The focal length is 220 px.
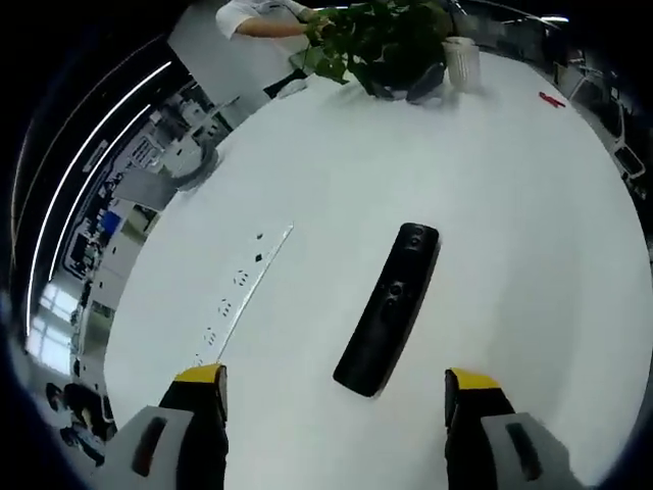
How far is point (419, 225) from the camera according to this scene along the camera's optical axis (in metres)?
0.195

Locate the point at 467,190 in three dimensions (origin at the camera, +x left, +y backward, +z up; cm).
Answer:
(-15.1, -20.7, 8.0)

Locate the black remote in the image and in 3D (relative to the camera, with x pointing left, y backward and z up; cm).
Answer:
(389, 308), at (-4.3, -17.2, -4.1)

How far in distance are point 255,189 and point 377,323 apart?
0.309 metres

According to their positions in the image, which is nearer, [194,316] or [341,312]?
[341,312]

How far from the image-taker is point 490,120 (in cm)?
24.7

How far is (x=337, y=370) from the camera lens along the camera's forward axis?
164 mm

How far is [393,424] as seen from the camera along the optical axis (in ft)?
0.438

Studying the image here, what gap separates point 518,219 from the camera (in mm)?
168

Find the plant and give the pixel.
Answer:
[384,41]

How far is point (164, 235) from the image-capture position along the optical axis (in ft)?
1.482

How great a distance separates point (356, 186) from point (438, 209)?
10.8 centimetres

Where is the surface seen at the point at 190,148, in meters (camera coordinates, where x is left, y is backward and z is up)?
(1.409, -1.509, 1.066)

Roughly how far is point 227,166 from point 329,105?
0.305 meters

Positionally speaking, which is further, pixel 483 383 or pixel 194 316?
pixel 194 316

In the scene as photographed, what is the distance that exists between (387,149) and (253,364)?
330mm

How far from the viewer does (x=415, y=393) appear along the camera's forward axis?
141mm

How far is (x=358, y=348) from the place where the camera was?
0.167 meters
